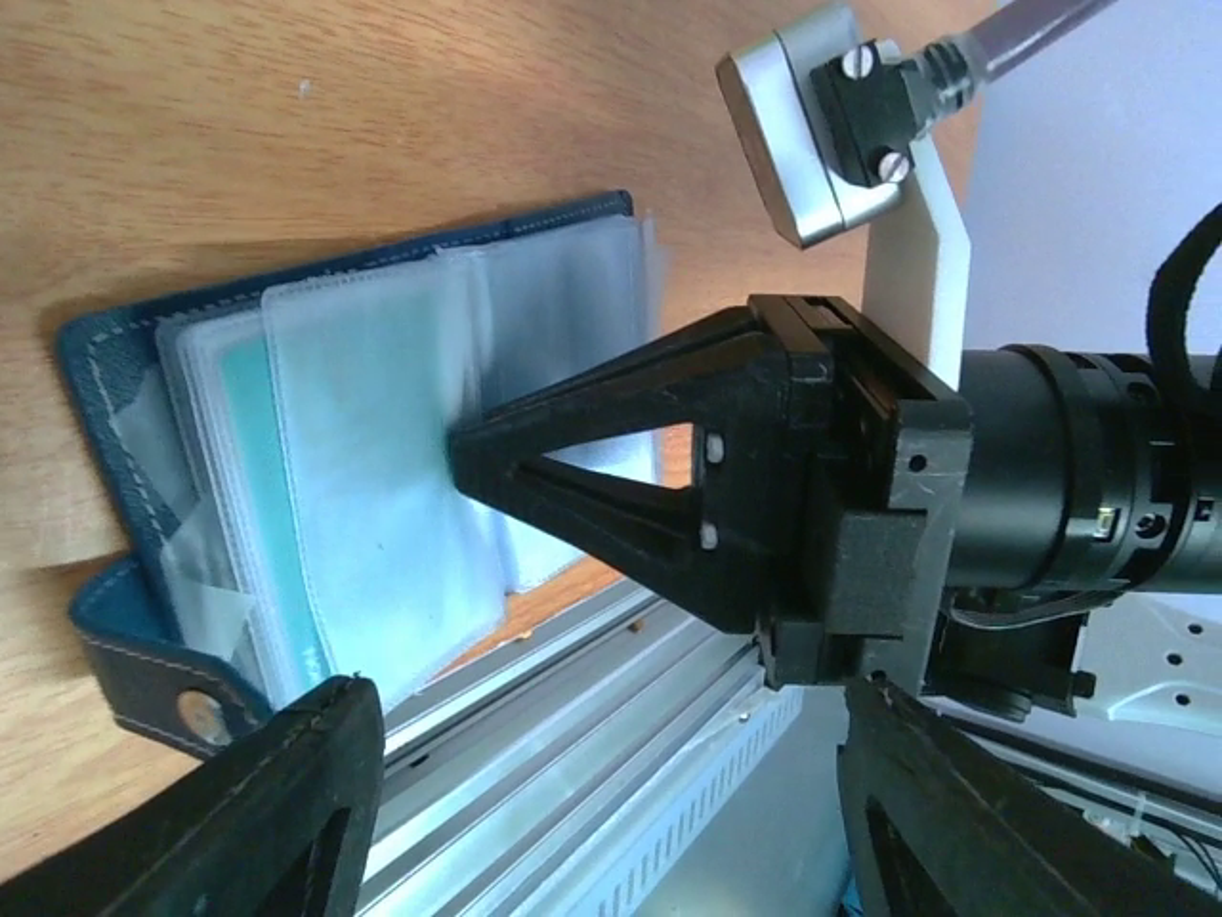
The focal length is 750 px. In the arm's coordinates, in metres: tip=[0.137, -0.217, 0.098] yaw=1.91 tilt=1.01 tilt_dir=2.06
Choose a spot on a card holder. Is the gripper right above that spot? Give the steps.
Card holder: pixel (176, 696)
Going straight down, the gripper lands at: (249, 561)
Error right in the image ≈ -0.022 m
Error up in the image ≈ -0.009 m
Image right, in the arm's axes = (cos(yaw), sin(yaw)) = (cos(1.91), sin(1.91)) = (-0.333, 0.943)
Image up, in the arm's axes = (-sin(yaw), cos(yaw)) = (-0.943, -0.333)
Move = error right × image right + error up × image up = -0.022 × (-0.333, 0.943) + (-0.009) × (-0.943, -0.333) = (0.016, -0.018) m
New position = tip + move = (0.137, -0.217) + (0.016, -0.018) = (0.153, -0.235) m
Distance to move = √(0.016² + (-0.018)²) = 0.024 m
Lined up (within 0.02 m)? 0.024 ≥ 0.02, so no
